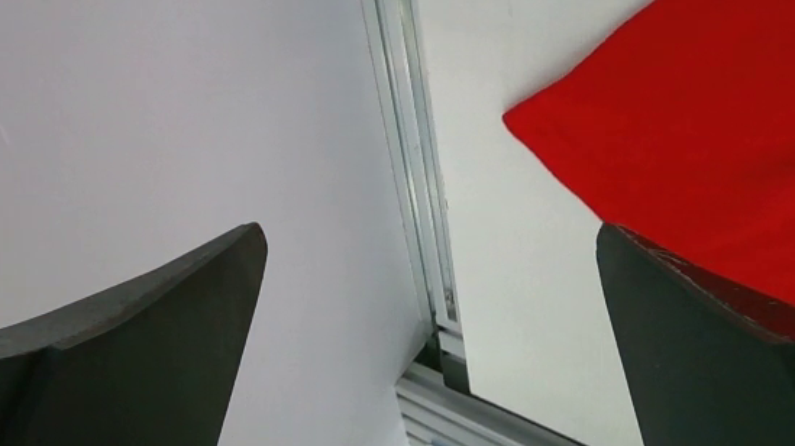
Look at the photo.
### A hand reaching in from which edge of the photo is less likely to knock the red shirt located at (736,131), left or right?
Left

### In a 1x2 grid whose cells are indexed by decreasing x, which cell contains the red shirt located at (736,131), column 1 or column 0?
Column 0

